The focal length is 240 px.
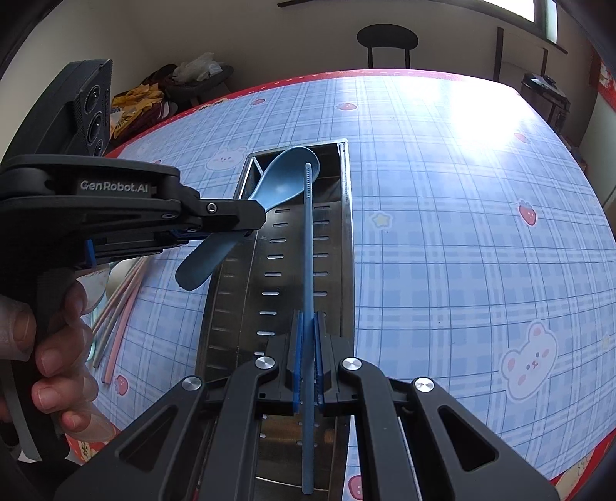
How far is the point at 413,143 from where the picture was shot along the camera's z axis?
0.227 metres

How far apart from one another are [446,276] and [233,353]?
0.169 metres

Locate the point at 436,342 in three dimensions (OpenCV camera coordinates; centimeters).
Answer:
(8.8, 5.9, 13.7)

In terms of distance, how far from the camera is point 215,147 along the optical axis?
0.319 m

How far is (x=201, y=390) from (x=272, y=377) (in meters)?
0.025

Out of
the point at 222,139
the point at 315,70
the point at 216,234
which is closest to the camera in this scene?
the point at 216,234

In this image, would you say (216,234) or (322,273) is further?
(322,273)

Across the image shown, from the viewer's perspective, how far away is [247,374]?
7.0cm

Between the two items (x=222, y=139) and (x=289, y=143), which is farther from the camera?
(x=222, y=139)

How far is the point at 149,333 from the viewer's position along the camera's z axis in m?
0.193

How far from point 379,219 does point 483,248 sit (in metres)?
0.096

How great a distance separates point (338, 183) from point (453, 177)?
11.8 centimetres

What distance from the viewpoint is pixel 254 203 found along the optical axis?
0.446 feet

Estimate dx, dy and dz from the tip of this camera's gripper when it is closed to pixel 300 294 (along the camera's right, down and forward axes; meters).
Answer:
(-0.005, -0.008, 0.048)

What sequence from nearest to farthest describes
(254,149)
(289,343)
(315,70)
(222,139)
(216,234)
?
1. (289,343)
2. (216,234)
3. (254,149)
4. (222,139)
5. (315,70)

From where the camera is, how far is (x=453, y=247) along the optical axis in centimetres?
16.4

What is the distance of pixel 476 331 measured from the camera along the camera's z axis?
5.14 inches

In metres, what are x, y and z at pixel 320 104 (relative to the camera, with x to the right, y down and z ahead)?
(0.022, -0.232, 0.309)

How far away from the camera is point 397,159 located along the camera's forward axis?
0.721 feet

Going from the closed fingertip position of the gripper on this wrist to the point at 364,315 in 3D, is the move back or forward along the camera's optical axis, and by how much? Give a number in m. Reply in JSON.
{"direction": "forward", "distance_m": 0.030}

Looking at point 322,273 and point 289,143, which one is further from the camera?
point 289,143

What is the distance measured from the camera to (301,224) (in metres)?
0.206

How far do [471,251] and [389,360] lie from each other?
0.108 meters

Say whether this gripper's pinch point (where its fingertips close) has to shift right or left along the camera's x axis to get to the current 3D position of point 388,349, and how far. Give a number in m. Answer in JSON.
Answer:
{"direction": "right", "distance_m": 0.054}

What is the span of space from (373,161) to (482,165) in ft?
0.419

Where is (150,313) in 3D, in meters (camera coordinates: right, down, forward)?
(-0.163, 0.060, 0.204)

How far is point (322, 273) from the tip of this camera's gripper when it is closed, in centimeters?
5.8
